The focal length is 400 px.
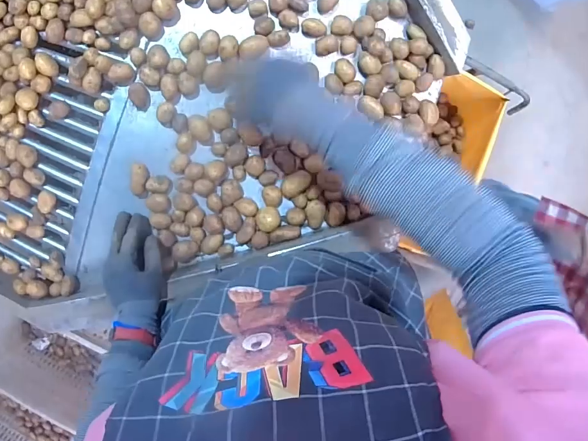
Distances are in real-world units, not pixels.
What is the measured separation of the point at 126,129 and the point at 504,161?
1497 millimetres

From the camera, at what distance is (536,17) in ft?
4.322

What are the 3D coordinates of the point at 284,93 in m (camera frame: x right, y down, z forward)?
(-0.008, -0.114, 0.344)

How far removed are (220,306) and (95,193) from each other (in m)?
0.326

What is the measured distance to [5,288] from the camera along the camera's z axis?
54.5cm

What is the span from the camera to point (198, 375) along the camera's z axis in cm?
26.8

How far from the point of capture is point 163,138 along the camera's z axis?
1.791ft

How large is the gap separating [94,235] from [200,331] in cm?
34.0

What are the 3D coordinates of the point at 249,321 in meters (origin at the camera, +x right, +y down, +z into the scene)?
(-0.035, 0.084, 0.318)

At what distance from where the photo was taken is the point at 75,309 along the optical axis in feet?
1.716

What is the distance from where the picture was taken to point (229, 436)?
21.3 cm

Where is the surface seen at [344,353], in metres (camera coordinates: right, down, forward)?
(0.035, 0.091, 0.259)

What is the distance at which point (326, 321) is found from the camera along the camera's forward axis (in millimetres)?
293

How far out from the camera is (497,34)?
1338mm

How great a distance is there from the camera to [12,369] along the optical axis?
927 millimetres
